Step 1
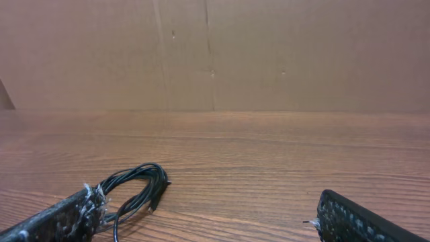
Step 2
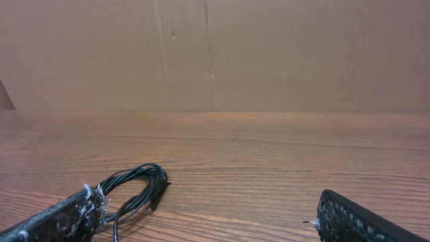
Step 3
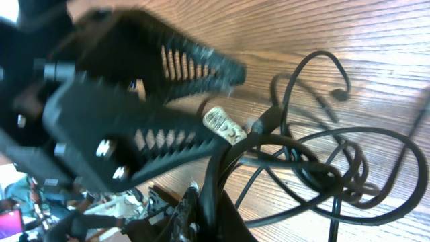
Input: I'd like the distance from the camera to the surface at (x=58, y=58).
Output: 3.7 in
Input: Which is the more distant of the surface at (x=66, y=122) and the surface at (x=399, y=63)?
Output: The surface at (x=399, y=63)
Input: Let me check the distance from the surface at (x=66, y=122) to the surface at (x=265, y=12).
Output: 13.1 in
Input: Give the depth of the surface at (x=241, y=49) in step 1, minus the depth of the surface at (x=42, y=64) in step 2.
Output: -6.6 in
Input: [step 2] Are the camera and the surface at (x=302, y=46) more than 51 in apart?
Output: No
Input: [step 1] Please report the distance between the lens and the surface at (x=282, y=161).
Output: 16.1 in
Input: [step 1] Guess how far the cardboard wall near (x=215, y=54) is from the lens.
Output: 23.2 in
